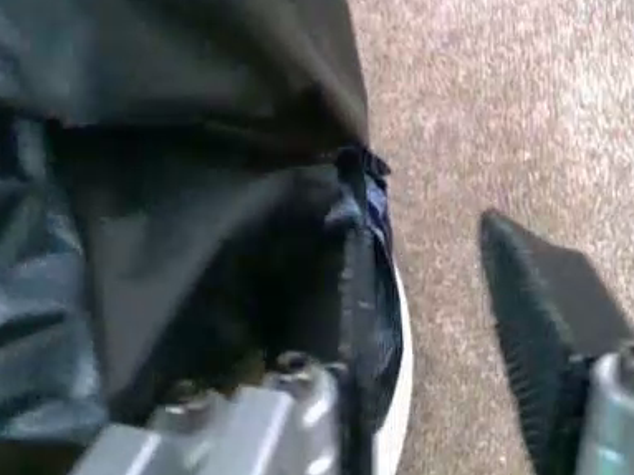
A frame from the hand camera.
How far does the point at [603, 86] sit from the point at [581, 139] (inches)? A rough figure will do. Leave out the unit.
1
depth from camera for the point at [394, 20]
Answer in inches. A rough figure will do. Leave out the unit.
15
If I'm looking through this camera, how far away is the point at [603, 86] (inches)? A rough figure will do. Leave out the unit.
12
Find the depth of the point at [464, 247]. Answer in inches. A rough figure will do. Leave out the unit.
12
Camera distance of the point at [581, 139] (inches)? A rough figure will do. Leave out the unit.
12
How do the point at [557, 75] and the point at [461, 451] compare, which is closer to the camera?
point at [461, 451]
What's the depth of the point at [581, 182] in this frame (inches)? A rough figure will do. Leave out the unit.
12
